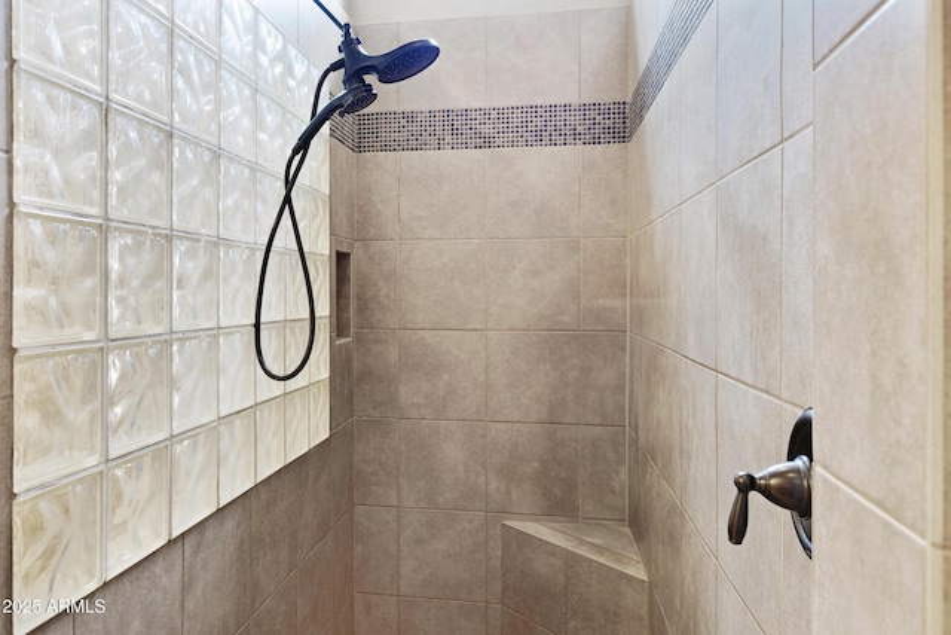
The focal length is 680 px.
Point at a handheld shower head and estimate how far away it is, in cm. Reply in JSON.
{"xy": [385, 61], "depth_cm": 128.2}
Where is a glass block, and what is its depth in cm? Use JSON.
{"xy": [57, 146], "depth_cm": 87.5}
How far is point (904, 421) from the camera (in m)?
0.437
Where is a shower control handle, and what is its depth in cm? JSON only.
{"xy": [771, 490], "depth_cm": 66.2}
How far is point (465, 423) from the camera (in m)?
2.037
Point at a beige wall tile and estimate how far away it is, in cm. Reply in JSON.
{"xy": [800, 272], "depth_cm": 74.8}
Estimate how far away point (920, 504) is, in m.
0.425
